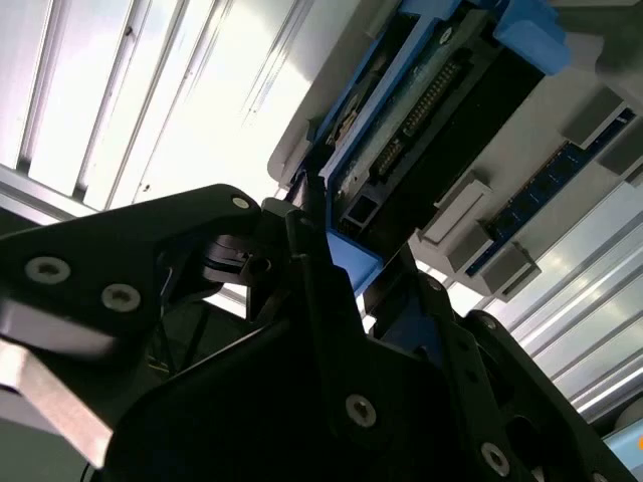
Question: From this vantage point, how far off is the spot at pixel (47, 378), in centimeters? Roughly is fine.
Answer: 6

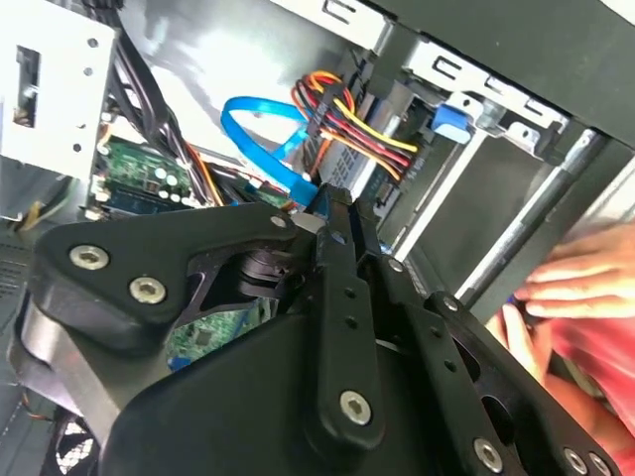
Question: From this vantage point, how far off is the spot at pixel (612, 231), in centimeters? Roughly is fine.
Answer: 40

